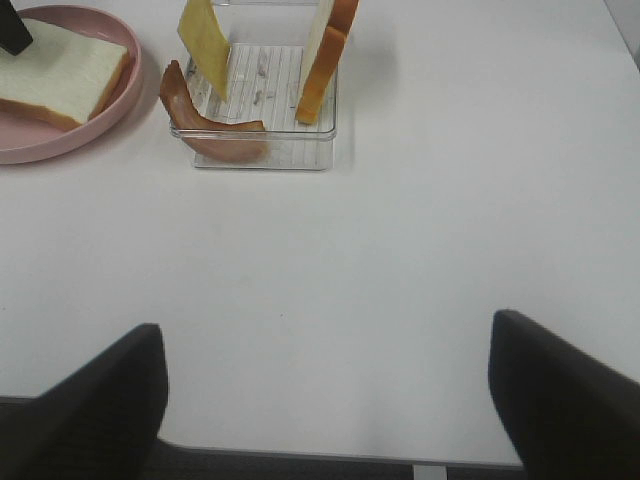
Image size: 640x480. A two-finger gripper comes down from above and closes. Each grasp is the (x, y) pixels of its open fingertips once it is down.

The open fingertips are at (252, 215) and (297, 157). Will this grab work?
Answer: No

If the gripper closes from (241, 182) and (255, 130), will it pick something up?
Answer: Yes

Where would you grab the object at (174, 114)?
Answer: [[221, 166], [235, 126]]

